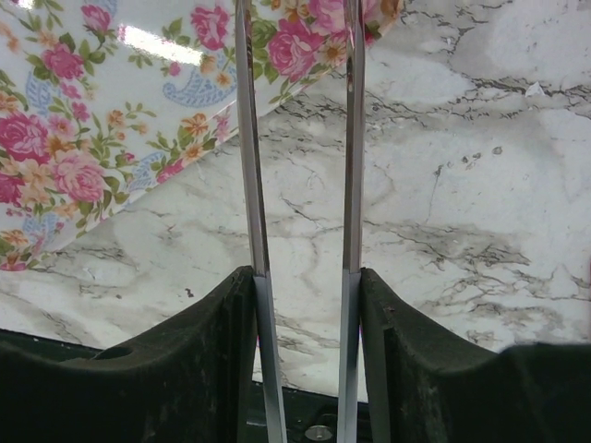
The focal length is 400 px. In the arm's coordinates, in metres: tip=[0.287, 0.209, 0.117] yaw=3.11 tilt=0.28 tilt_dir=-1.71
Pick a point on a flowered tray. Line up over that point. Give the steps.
Flowered tray: pixel (82, 92)
Where the gripper would land: (308, 158)
Gap right in the image ≈ -0.114 m
Gap up in the image ≈ 0.042 m
Image right, in the arm's axes = (cos(yaw), sin(yaw)) = (cos(3.11), sin(3.11)) = (-1.000, 0.032)
Image up, in the arm's axes = (-sin(yaw), cos(yaw)) = (-0.032, -1.000)
Move = gap right × image right + gap up × image up = -0.114 × (-1.000, 0.032) + 0.042 × (-0.032, -1.000) = (0.113, -0.046) m
New position = tip + move = (0.287, 0.209) + (0.113, -0.046) = (0.400, 0.163) m
Length of the move = √(0.113² + (-0.046)²) = 0.122 m
Lined up before moving (within 0.02 m)? 0.122 ≥ 0.02, so no
